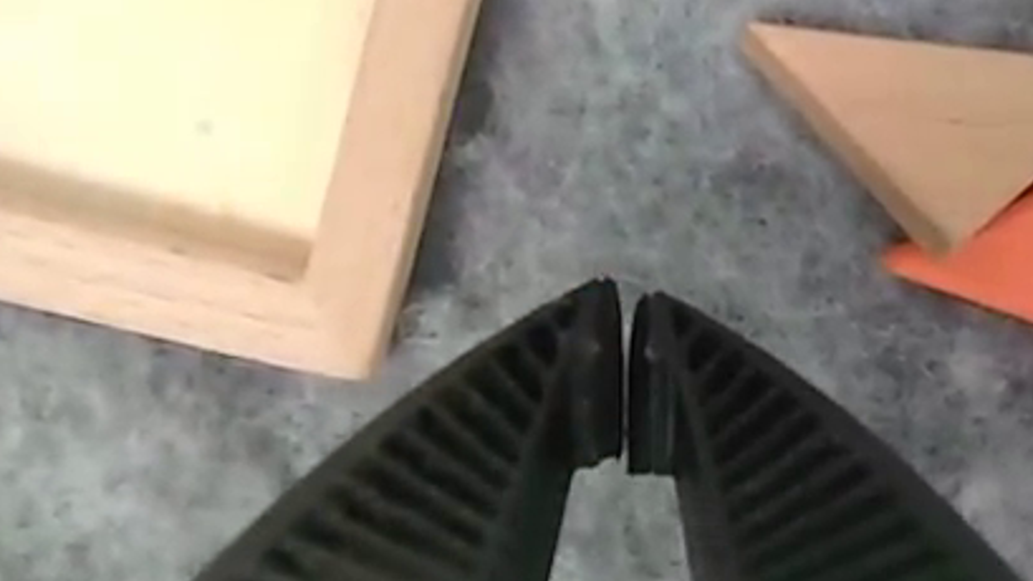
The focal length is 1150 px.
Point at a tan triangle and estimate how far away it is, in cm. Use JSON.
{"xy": [945, 130], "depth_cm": 13.1}
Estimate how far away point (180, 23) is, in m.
0.134
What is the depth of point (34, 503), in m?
0.140
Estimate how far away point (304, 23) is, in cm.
13.4
